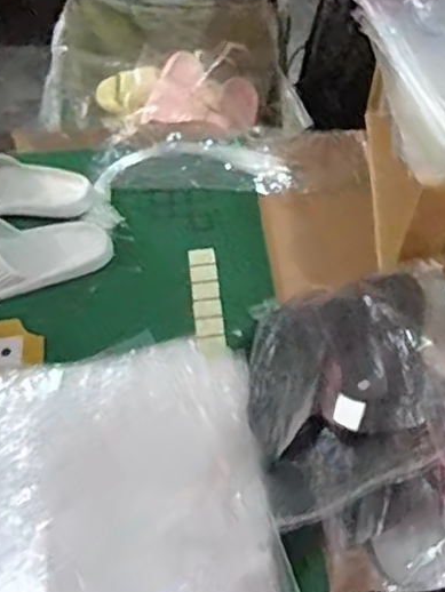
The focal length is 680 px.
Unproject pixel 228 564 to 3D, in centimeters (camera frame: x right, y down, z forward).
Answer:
(0.7, 28.2, 71.4)

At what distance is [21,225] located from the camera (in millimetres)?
1011

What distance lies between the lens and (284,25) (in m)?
1.360

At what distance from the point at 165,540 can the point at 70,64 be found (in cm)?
91.1

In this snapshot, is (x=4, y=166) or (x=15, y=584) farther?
(x=4, y=166)

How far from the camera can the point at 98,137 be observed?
1105 mm

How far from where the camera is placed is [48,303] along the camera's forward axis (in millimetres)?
944

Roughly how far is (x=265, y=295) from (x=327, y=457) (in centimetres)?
29.0

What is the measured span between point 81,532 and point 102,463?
0.078 metres

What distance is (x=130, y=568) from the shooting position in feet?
2.365

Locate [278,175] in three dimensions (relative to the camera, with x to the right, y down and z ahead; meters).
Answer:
(0.088, -0.186, 1.063)

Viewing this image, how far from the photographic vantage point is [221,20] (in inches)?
51.95

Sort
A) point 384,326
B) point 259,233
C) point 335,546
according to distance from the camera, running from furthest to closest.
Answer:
point 259,233, point 384,326, point 335,546

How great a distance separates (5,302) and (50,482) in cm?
28.2

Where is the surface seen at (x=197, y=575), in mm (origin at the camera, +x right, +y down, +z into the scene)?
(-25, 293, 712)

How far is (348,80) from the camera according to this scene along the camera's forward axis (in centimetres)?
124.6

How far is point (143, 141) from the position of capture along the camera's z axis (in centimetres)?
109.4

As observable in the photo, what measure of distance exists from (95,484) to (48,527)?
0.065 metres

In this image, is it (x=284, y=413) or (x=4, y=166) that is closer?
(x=284, y=413)

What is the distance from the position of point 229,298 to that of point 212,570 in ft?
1.203

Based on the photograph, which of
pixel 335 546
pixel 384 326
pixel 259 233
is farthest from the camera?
pixel 259 233

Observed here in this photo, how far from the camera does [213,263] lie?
3.224 feet

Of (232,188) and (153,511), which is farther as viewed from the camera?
(232,188)
